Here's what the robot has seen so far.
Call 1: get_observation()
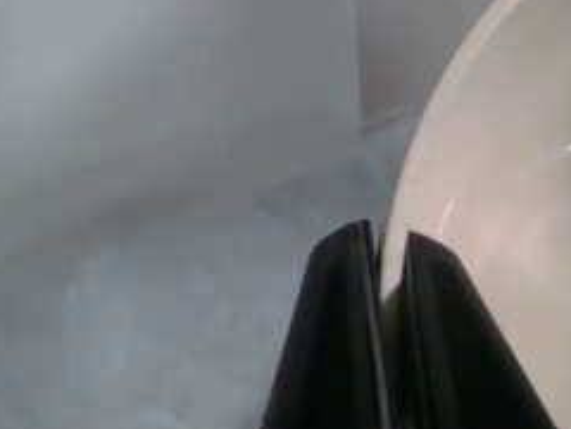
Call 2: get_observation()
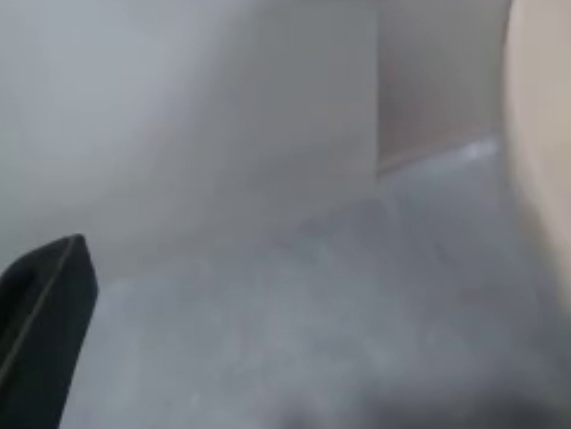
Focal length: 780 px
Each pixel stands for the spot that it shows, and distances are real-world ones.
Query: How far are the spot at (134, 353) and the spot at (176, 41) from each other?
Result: 44.8 centimeters
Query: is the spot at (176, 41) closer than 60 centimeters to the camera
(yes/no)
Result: Yes
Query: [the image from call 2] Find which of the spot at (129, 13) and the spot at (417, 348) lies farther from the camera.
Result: The spot at (417, 348)
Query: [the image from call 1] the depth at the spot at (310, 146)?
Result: 61.2 centimeters
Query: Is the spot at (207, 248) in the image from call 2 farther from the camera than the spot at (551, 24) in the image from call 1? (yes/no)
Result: Yes
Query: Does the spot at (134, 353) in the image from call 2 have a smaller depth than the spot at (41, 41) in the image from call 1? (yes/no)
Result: No
